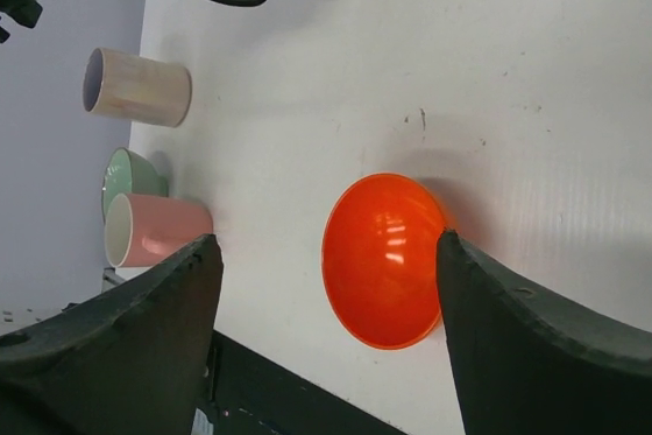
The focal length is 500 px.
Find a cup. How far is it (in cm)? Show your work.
Pixel: (137, 89)
Opposite edges: (85, 78), (190, 99)
Span in pixels = sqrt((190 - 85)^2 + (99 - 78)^2) = 107 px
Real span ≈ 13.4 cm
Depth = focal length * real span / span in pixels = 500 * 13.4 / 107 = 62.6 cm
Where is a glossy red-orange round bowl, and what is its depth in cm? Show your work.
Pixel: (388, 223)
Opposite edges: (373, 346), (393, 174)
Span in pixels = sqrt((393 - 373)^2 + (346 - 174)^2) = 173 px
Real span ≈ 11.1 cm
Depth = focal length * real span / span in pixels = 500 * 11.1 / 173 = 32.1 cm
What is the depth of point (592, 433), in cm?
6.1
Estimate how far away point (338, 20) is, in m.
0.458
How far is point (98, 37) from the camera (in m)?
0.865
